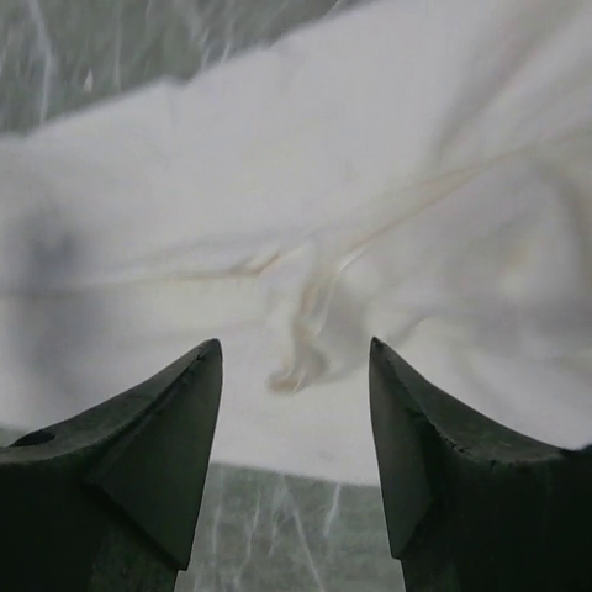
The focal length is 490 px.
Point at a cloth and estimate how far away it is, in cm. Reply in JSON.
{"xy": [453, 179], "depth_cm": 22.1}
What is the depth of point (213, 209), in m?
0.285
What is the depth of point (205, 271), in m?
0.296
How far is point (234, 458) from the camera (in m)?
0.312
